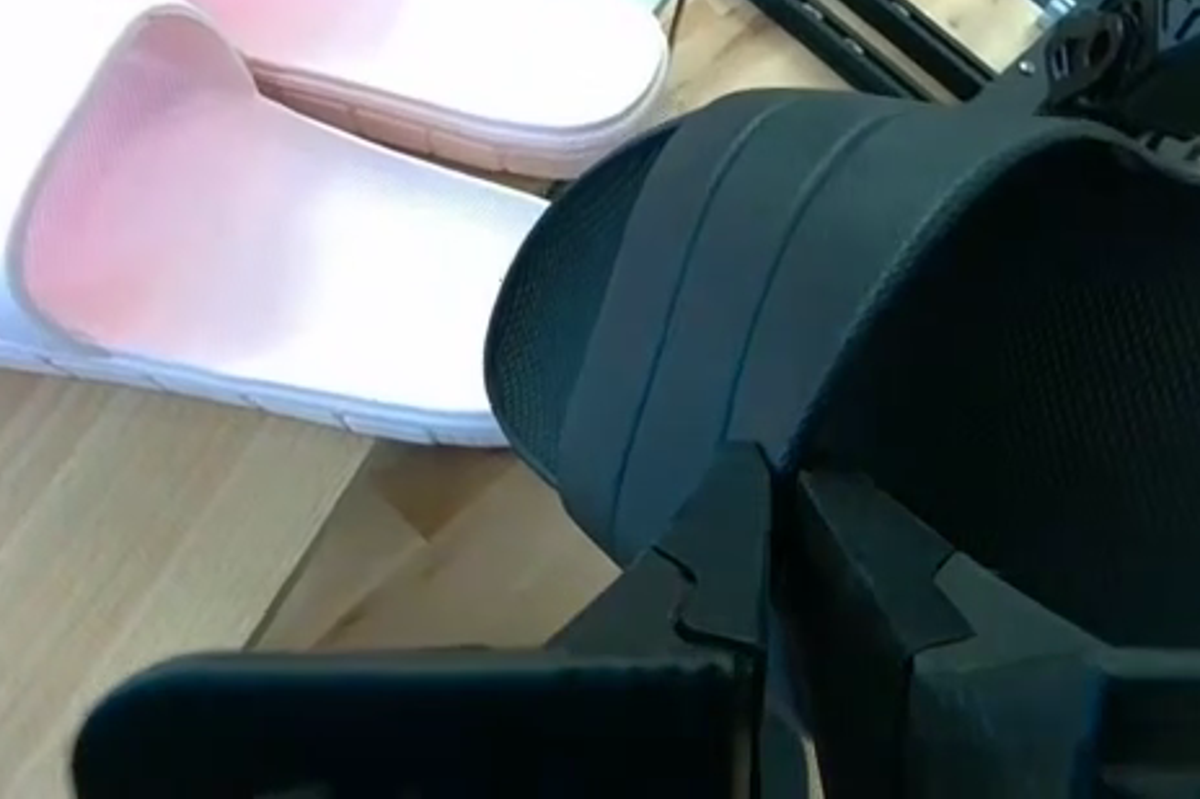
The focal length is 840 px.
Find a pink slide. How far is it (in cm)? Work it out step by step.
Position in the image: (148, 234)
Edges: (159, 388), (223, 39)
Size in the image = sqrt((223 - 159)^2 + (388 - 39)^2) = 355 px
Physical size: about 10.0 cm
Depth = focal length * physical size / size in the image = 840 * 10.0 / 355 = 23.7 cm
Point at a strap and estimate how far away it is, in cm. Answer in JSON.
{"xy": [808, 187], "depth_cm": 11.2}
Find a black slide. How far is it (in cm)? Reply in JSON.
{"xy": [1170, 381], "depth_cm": 13.9}
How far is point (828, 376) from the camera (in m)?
0.100
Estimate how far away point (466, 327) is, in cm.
23.9
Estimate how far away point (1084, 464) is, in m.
0.142
